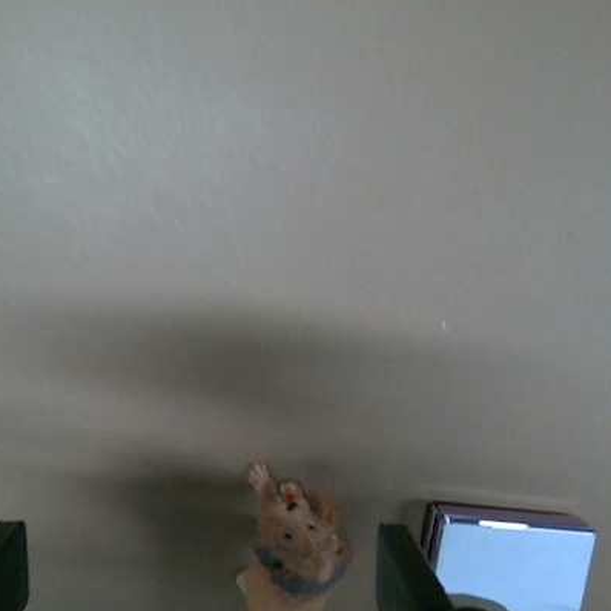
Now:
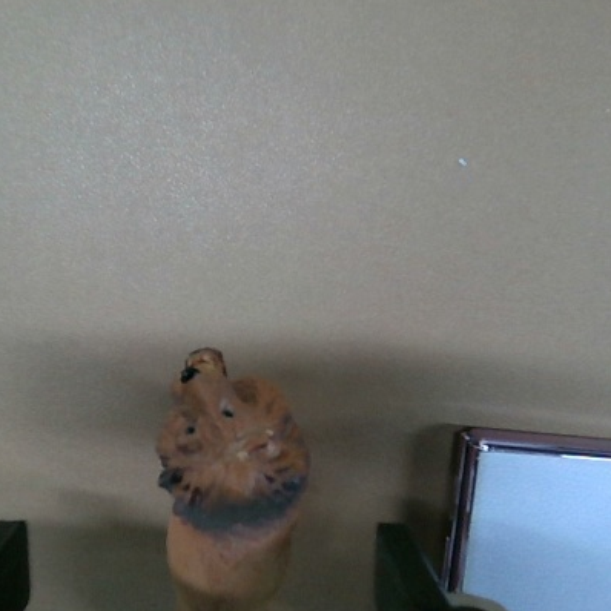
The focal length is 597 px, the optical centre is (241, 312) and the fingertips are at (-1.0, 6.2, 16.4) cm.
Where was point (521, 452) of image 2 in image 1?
[471, 523]
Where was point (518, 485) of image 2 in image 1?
[468, 545]
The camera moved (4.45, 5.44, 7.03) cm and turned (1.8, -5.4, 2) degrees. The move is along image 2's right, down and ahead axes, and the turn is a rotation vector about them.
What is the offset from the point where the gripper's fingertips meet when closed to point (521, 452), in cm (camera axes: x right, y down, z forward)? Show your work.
In image 1: (471, 523)
Lens distortion: small
Without the rotation = (471, 523) rotated by (-1.8, 5.4, -2) degrees = (550, 544)
Disparity in y = 544 − 452 = 92 px
Pixels from centre = 544 − 312 = 232 px
Depth = (focal length × move down − pixels from centre × move ahead) ÷ disparity = (597 × 5.44 − 232 × 7.03) ÷ 92 = (3247.68 − 1630.96) ÷ 92 = 1616.72 ÷ 92 = 17.6 cm
Right of the camera = (x − centre x) × depth ÷ focal length = (521 − 241) × 17.6 ÷ 597 = 8.3 cm
Down from the camera = (y − centre y) × depth ÷ focal length = (452 − 312) × 17.6 ÷ 597 = 4.1 cm
Offset = (right, down, depth) − fingertips = (8.3, 4.1, 17.6) − (-1.0, 6.2, 16.4) = (9.3, -2.1, 1.2) cm
Between the fingers? no
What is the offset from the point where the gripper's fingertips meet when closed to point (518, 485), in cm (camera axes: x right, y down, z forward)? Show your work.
In image 1: (468, 545)
Lens distortion: small
Without the rotation = (468, 545) rotated by (-1.8, 5.4, -2) degrees = (547, 568)
Disparity in y = 568 − 485 = 83 px
Pixels from centre = 568 − 312 = 256 px
Depth = (focal length × move down − pixels from centre × move ahead) ÷ disparity = (597 × 5.44 − 256 × 7.03) ÷ 83 = (3247.68 − 1799.68) ÷ 83 = 1448 ÷ 83 = 17.4 cm
Right of the camera = (x − centre x) × depth ÷ focal length = (518 − 241) × 17.4 ÷ 597 = 8.1 cm
Down from the camera = (y − centre y) × depth ÷ focal length = (485 − 312) × 17.4 ÷ 597 = 5.0 cm
Offset = (right, down, depth) − fingertips = (8.1, 5.0, 17.4) − (-1.0, 6.2, 16.4) = (9.1, -1.2, 1.0) cm
Between the fingers? no
